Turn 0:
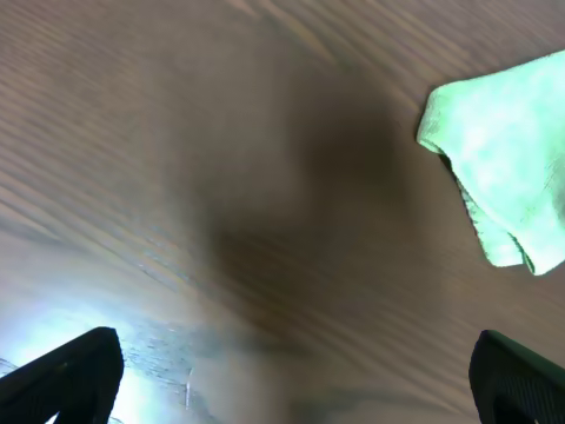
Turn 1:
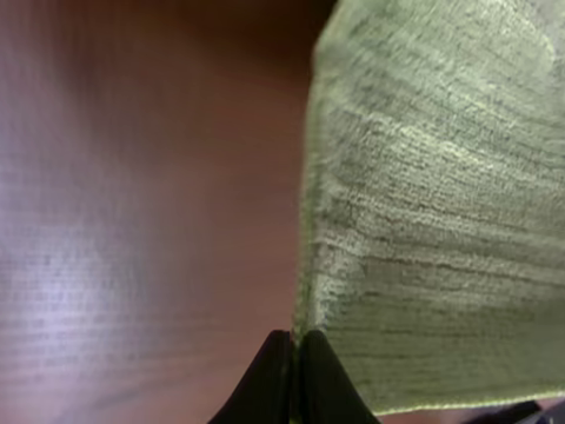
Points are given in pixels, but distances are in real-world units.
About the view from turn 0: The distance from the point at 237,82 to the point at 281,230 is 10.0 centimeters.
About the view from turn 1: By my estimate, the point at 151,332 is 17.9 centimeters from the camera.
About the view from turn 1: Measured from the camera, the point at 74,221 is 13.9 centimeters away.
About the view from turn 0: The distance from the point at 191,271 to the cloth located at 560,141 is 28.3 centimeters.
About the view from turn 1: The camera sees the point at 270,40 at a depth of 14.0 centimeters.
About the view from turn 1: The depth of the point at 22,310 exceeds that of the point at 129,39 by 2.6 centimeters.
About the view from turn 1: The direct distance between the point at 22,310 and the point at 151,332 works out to 5.3 centimeters.
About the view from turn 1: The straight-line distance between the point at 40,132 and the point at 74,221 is 3.4 centimeters.
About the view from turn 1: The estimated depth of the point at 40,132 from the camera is 12.1 centimeters.
